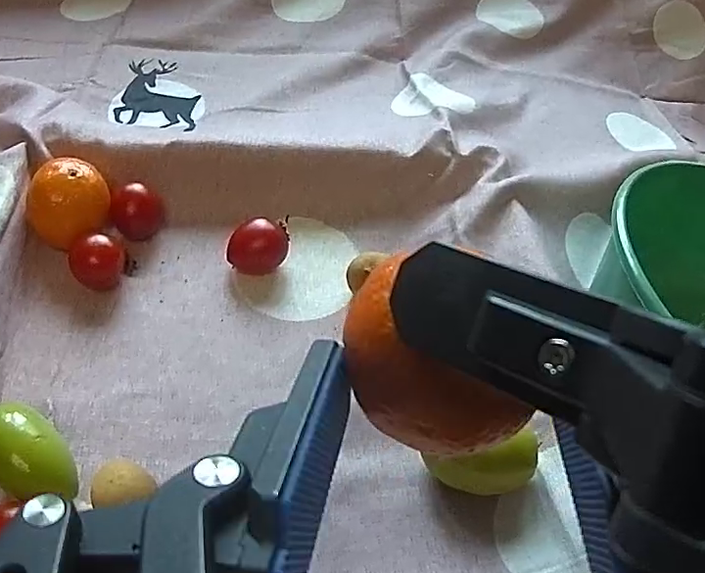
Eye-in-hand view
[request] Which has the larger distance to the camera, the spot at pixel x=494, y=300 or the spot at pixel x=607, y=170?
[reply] spot at pixel x=607, y=170
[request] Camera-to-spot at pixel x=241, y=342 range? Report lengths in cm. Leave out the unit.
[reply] 27.1
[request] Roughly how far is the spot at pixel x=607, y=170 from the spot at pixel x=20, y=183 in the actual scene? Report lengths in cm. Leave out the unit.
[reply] 36.0
